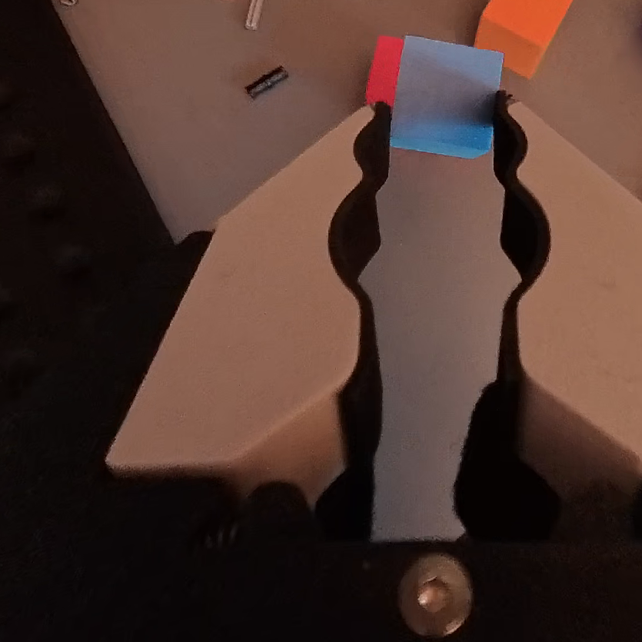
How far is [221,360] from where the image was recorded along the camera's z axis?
80mm

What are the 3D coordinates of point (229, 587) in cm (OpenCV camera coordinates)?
(-0.6, 2.0, 5.9)

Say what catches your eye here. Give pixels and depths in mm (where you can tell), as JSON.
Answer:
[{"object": "blue cube", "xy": [443, 95], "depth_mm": 138}, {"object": "red block", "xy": [384, 69]}]

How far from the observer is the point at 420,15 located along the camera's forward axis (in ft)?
0.74

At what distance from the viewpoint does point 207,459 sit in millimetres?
72

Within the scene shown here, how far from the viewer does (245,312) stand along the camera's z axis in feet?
0.28

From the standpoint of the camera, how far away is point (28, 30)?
0.23 metres

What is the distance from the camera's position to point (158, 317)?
0.282 feet

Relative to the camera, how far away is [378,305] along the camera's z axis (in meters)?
0.22

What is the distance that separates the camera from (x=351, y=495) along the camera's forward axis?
0.21 metres
